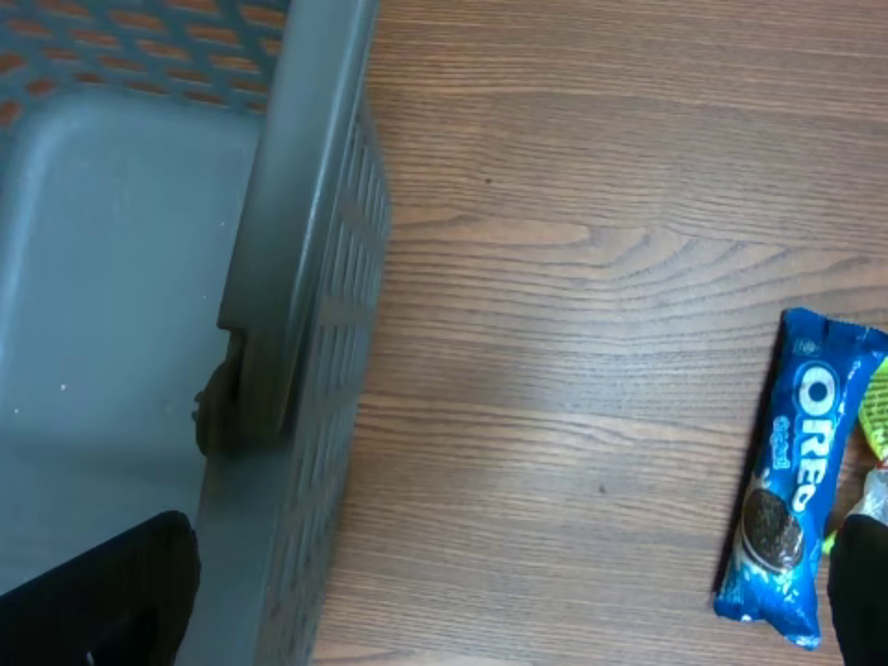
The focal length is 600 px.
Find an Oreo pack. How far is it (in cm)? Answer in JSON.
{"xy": [833, 352], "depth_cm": 36.4}
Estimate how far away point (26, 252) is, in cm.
37.6
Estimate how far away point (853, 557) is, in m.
0.082
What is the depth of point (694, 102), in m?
0.398
